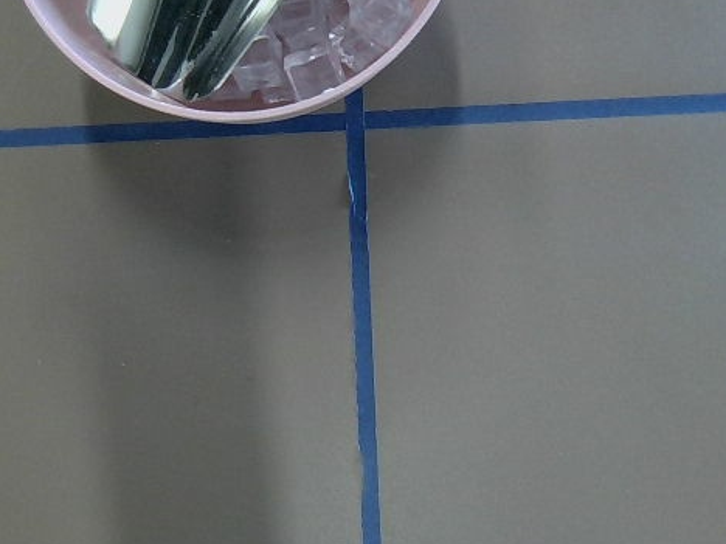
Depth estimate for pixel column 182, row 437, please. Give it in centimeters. Approx. 39.1 centimetres.
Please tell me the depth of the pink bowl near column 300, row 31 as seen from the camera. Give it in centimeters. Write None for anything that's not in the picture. Approx. 34.2 centimetres.
